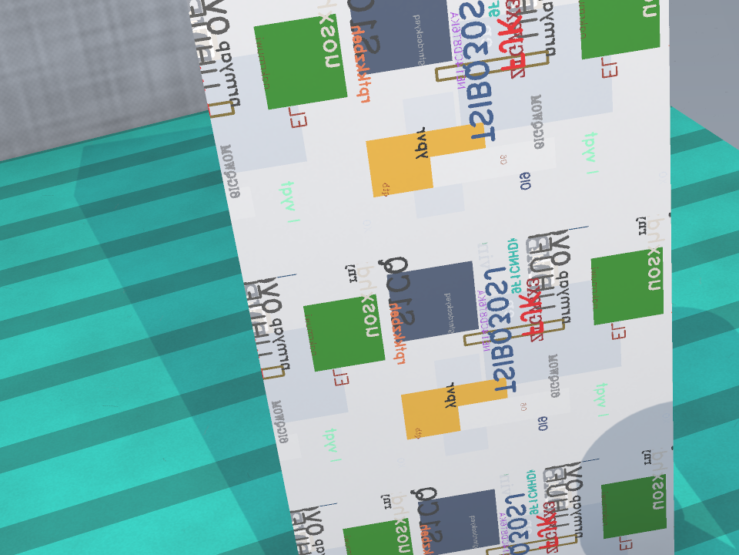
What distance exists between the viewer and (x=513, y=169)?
10.64 inches

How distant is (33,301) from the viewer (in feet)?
1.670

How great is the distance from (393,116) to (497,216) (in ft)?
0.107

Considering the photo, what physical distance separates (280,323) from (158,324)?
0.208 meters

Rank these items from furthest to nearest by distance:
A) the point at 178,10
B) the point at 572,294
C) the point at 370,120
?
1. the point at 178,10
2. the point at 572,294
3. the point at 370,120

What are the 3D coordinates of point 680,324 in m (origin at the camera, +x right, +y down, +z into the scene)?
(0.104, 0.016, 0.439)

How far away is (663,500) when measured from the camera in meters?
0.319

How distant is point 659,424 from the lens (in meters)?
0.307

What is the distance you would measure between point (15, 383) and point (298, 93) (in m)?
0.242

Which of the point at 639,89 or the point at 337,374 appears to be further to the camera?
the point at 337,374

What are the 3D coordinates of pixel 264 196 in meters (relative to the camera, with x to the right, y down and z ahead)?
(-0.021, -0.016, 0.267)

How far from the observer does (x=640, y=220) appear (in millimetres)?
280

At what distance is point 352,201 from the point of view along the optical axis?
0.270m

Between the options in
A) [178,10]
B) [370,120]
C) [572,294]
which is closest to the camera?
[370,120]

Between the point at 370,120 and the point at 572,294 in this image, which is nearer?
the point at 370,120

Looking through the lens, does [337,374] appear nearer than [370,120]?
No

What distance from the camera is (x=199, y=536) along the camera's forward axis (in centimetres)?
37.8

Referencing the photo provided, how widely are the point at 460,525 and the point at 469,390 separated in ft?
0.129

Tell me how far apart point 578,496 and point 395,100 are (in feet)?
0.373

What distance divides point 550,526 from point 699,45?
210.3 centimetres

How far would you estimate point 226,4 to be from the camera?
0.247 meters

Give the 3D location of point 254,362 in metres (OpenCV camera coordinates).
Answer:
(-0.040, 0.029, 0.452)

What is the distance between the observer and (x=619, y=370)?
0.299 meters
